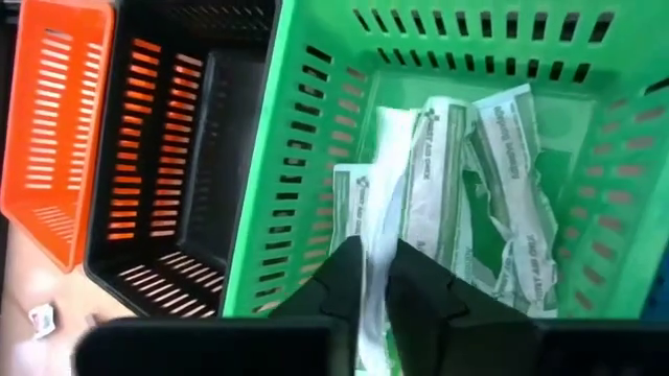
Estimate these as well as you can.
<question>Compute the distance from the fingertips to the green bin at (370, 53). [cm] A rough figure will do.</question>
<answer>8</answer>
